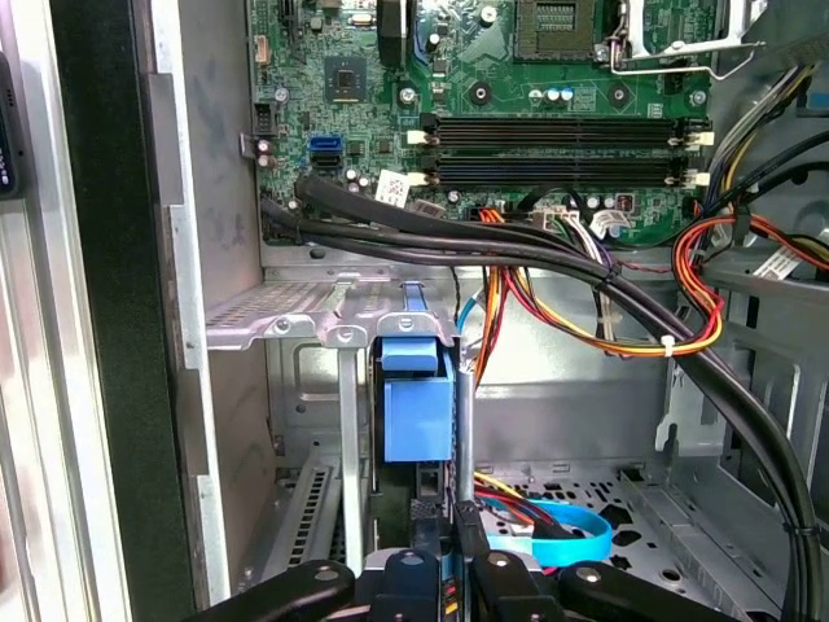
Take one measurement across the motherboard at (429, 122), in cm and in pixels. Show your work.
True span ≈ 23.8 cm
Edge pixels: (254, 122), (706, 122)
Apparent span = 706 - 254 = 452 px
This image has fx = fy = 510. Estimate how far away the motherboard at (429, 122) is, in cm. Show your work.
Distance from the camera = focal length × true span / apparent span = 510 × 23.8 / 452 = 26.9 cm
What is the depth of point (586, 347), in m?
0.320
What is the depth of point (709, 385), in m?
0.219
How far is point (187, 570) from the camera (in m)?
0.146
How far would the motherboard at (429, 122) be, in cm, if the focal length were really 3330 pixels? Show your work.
Distance from the camera = focal length × true span / apparent span = 3330 × 23.8 / 452 = 175.3 cm
